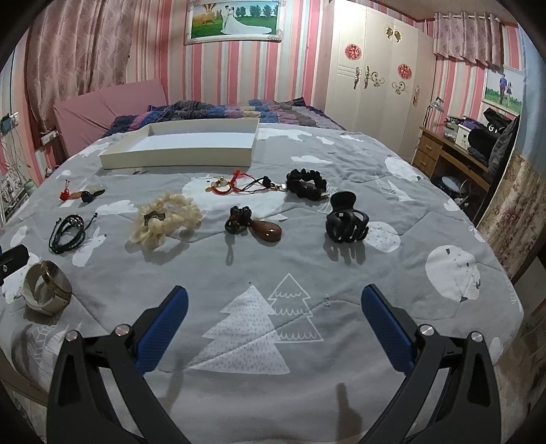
is the spot at pixel x=132, y=148 behind the spot at pixel x=252, y=350 depth-wise
Write 1 for yes and 0 for no.
1
Is the spot at pixel x=346, y=102 more remote from the camera than the spot at pixel x=383, y=183? Write 1 for yes and 0 for no.
1
As seen in the photo, which lies farther from the camera: the spot at pixel x=416, y=176 or the spot at pixel x=183, y=306?
the spot at pixel x=416, y=176
